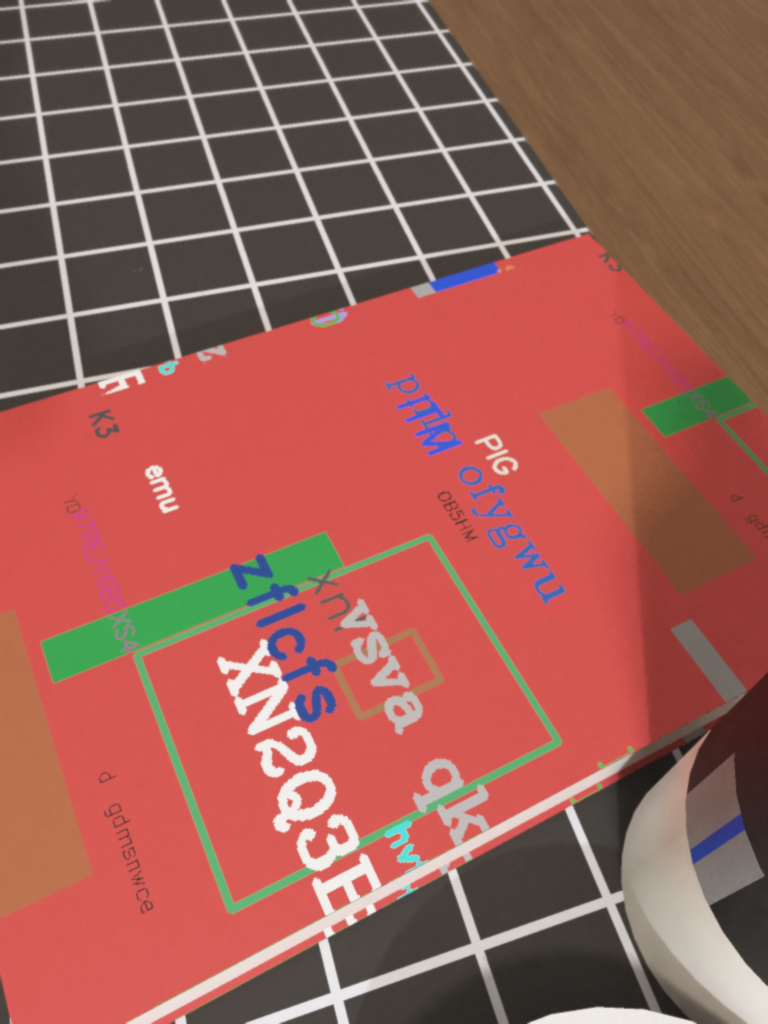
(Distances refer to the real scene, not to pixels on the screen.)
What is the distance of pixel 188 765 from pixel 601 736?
81 mm

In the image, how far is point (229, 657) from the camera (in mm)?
175

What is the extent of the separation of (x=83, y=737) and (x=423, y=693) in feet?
0.220

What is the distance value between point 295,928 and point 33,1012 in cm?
4.4

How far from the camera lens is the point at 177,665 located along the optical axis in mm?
174

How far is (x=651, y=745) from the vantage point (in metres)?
0.183

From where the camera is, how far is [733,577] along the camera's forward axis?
0.193 meters

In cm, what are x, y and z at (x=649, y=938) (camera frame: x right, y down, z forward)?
(5.1, 8.2, 16.4)

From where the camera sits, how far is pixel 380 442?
21.0 cm

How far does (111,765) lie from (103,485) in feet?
0.221

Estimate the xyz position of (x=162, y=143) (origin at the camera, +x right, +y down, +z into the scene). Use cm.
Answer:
(-8.4, -13.9, 32.1)

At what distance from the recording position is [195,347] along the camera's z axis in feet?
0.854

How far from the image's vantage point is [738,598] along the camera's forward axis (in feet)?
0.622

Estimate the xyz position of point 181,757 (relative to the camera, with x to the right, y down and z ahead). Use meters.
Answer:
(-0.039, 0.047, 0.163)

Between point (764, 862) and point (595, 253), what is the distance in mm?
188

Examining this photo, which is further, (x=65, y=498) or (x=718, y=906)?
(x=65, y=498)

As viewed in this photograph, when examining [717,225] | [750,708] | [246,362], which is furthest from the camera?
[717,225]

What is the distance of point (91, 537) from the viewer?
19.0 centimetres

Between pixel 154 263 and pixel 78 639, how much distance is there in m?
0.152

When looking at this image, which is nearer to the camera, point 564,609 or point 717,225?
point 564,609

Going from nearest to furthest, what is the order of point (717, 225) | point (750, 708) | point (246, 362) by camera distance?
point (750, 708) < point (246, 362) < point (717, 225)

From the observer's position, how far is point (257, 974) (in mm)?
164
